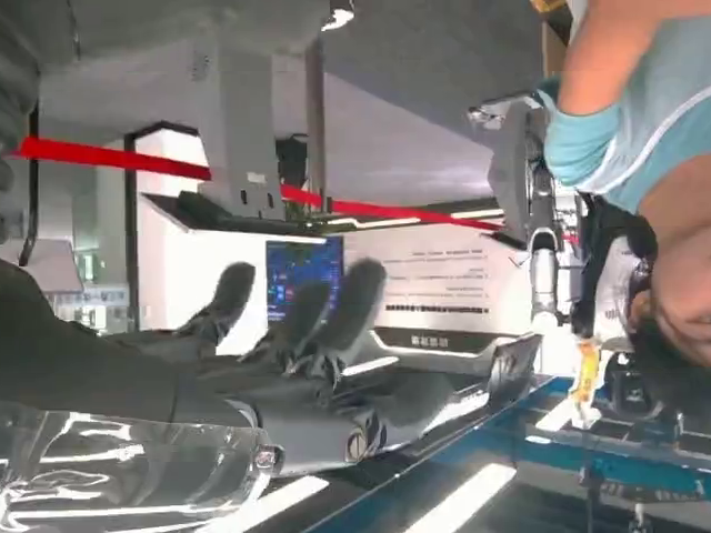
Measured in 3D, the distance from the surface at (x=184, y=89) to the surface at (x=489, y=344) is 5.97 meters.
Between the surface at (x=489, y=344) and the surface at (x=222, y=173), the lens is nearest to the surface at (x=222, y=173).
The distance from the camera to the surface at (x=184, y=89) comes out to 2.77 meters.
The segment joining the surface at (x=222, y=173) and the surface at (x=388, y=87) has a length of 1.88 meters.
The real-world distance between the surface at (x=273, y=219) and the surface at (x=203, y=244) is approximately 2.34 meters.
